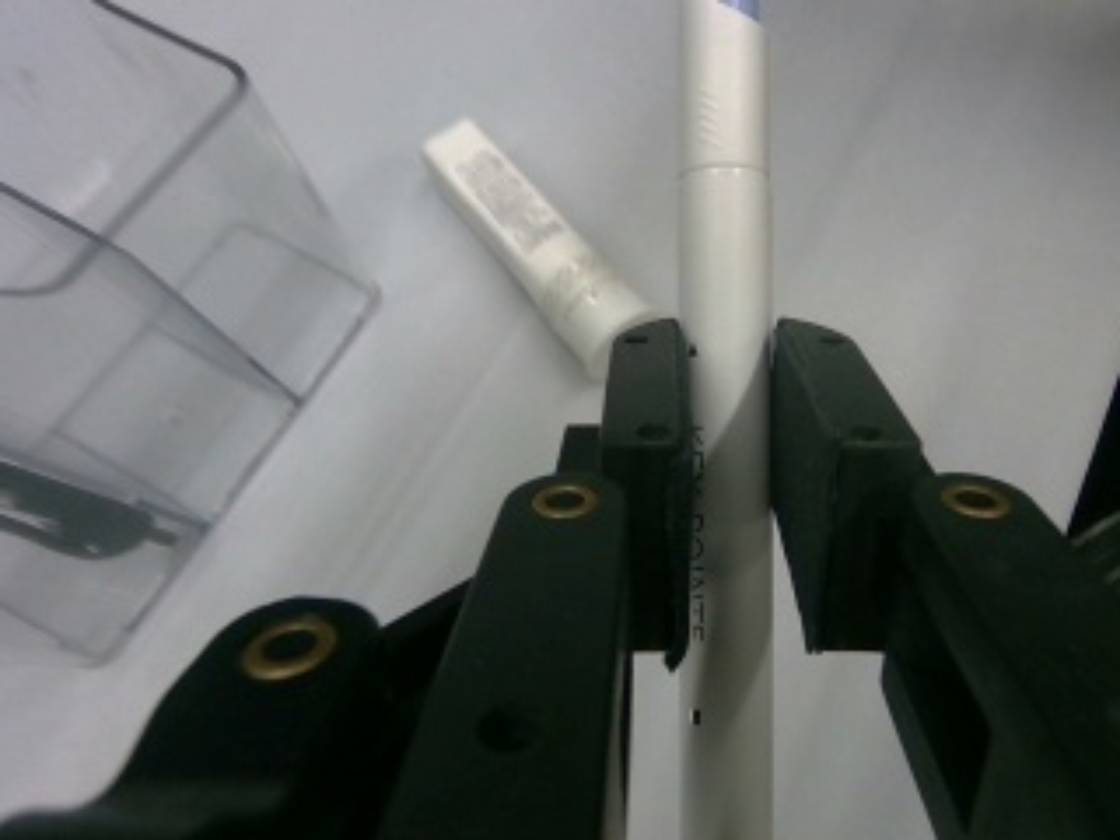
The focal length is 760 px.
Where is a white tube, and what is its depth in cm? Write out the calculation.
Location: (586, 299)
Opposite edges: (507, 266), (558, 218)
Size in the image = sqrt((558 - 507)^2 + (266 - 218)^2) = 70 px
Physical size ≈ 2.0 cm
Distance from the camera = focal length * physical size / size in the image = 760 * 2.0 / 70 = 21.7 cm
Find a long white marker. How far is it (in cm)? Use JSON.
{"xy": [722, 57], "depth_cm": 8.9}
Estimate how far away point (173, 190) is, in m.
0.14
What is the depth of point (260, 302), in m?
0.18
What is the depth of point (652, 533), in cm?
7.4
